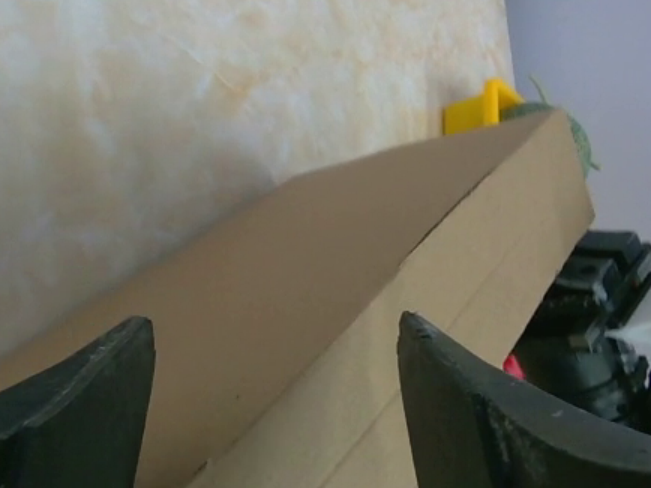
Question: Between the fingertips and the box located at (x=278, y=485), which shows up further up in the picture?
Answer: The fingertips.

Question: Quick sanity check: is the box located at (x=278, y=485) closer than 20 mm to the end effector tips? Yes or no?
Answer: No.

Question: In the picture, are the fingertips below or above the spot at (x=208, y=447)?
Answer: Above.

